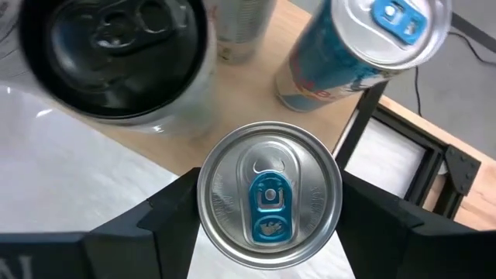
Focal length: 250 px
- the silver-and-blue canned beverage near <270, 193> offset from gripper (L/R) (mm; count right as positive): -2
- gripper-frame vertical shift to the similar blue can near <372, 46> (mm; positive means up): 55
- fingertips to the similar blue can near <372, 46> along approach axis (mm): 19
